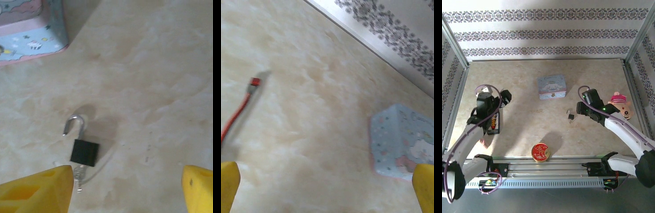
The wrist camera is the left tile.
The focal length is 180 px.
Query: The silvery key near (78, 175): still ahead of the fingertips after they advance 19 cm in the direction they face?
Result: No
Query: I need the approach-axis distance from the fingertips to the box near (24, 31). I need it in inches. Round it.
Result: Counting only the direction the gripper points, the box near (24, 31) is ahead of the jaw tips by 6 in.
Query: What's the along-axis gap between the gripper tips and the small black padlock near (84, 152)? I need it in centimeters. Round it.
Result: Along where the gripper points, the separation between its tips and the small black padlock near (84, 152) is 10 cm.
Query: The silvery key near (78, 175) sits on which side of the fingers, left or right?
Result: To center on the silvery key near (78, 175), the arm must translate left.
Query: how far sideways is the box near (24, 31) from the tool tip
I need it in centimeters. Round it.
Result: The horizontal offset in the image from the tool tip to the box near (24, 31) is 11 cm to the left.
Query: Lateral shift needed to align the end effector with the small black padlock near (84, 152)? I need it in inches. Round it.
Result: The left-right offset of the small black padlock near (84, 152) with respect to the end effector is 2 in to the left.
